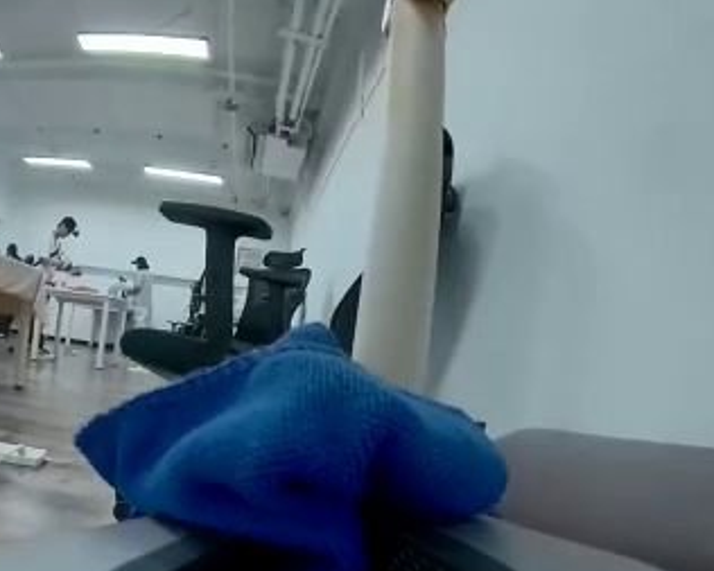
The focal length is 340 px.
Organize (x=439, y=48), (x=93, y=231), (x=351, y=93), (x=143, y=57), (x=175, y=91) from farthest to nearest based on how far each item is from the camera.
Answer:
(x=93, y=231) > (x=175, y=91) > (x=143, y=57) > (x=351, y=93) > (x=439, y=48)

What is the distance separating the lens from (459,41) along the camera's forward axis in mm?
1119

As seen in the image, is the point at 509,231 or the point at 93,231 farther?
the point at 93,231

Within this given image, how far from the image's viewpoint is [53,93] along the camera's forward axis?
347.4cm

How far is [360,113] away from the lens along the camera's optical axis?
2428mm

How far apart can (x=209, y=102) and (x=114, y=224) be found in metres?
2.42

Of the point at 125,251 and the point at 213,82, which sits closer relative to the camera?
the point at 213,82

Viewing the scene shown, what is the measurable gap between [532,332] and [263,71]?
4.24m

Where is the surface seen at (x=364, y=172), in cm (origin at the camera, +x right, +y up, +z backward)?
(5.4, 70.2, -209.9)

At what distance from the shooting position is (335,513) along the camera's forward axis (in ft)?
0.23

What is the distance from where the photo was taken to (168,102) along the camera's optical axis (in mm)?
4059

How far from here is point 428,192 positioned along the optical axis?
5.13 inches

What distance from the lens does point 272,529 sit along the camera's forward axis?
0.07 metres

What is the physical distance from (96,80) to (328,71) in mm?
3113

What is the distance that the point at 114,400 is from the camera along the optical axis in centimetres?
185.4

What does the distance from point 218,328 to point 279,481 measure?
60.6 cm

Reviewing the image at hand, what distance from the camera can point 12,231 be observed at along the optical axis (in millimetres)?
4185

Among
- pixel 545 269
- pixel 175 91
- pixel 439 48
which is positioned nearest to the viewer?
pixel 439 48

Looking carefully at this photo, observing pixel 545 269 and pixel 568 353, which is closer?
pixel 568 353

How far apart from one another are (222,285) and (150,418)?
1.923 ft

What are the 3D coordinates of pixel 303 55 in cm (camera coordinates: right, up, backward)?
(-40.2, 193.5, -259.4)

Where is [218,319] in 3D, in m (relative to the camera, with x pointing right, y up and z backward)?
(-0.267, -0.062, -0.620)

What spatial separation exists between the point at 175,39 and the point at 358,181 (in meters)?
2.17
